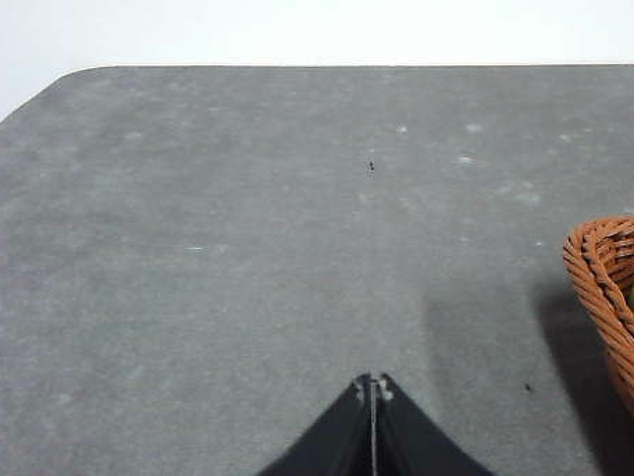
Question: What depth does the camera see the spot at pixel 415,233 at in centimetres? Leave out the unit.
Answer: 41.5

Question: How far does the spot at pixel 584,27 lie from the point of view of this shot in centimetres? Leave out the unit.
Answer: 70.5

Question: Tell me the depth offset from the spot at pixel 458,149 to the spot at pixel 287,0. Use centimetres. Leave out the unit.
Answer: 17.3

Question: depth from camera for the spot at pixel 574,209
Use centimetres. Leave out the unit.
Answer: 43.5

Question: What's the camera depth reading for the spot at pixel 163,67 in centimetres? Leave out the unit.
Answer: 75.7

Question: For this image, determine the depth of the spot at pixel 405,22. Use centimetres. Leave out the unit.
Answer: 71.2

